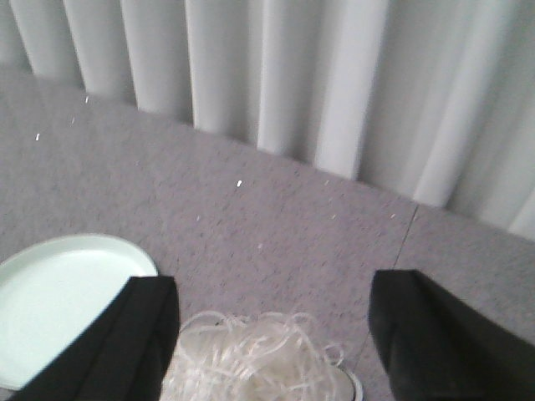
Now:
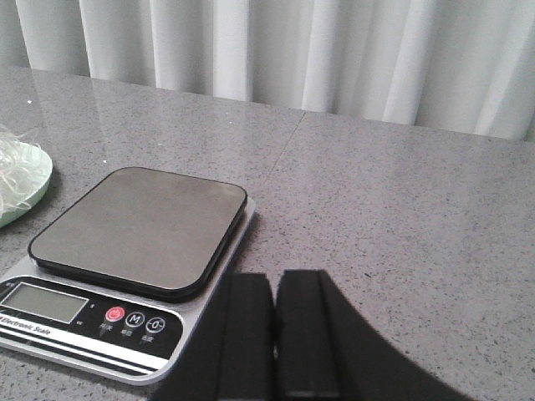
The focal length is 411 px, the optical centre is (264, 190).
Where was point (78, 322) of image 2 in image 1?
out of view
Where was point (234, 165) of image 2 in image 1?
[336, 294]
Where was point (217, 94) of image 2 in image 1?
[319, 165]
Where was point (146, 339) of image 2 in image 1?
out of view
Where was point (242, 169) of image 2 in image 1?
[344, 301]
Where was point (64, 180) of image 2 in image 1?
hidden
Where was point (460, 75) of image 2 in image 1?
out of view
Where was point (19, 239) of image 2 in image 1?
hidden
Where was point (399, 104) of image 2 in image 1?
[534, 219]
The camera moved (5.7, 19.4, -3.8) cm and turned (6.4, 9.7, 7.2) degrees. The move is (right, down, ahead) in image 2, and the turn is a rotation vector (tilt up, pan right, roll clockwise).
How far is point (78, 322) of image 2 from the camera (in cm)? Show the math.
In image 1: out of view, so can't triangulate
Depth by eye ≈ 26.9 cm
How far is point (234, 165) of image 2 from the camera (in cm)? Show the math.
In image 1: (336, 294)
Lens distortion: small
With the camera's turn undone = (336, 294) rotated by (-6.4, -9.7, -7.2) degrees = (283, 336)
Parallax in y = 336 - 165 = 171 px
Pixels from centre = 336 - 190 = 146 px
Depth = (focal length * move down - pixels from centre * move ahead) / parallax = (411 * 19.4 - 146 * (-3.8)) / 171 = (7973.4 - (-554.8)) / 171 = 8528.2 / 171 = 49.9 cm
